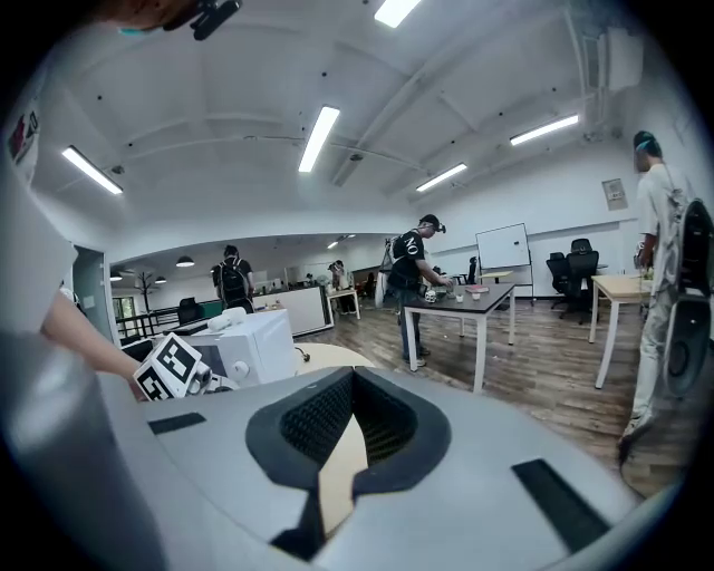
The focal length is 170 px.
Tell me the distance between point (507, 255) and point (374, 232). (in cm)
344.7 centimetres

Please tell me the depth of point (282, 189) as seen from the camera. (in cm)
332.8 centimetres

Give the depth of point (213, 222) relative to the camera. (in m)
2.679 metres

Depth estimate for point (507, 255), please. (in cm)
320.0 centimetres

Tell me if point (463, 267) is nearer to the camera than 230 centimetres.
No

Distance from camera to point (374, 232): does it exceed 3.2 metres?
Yes

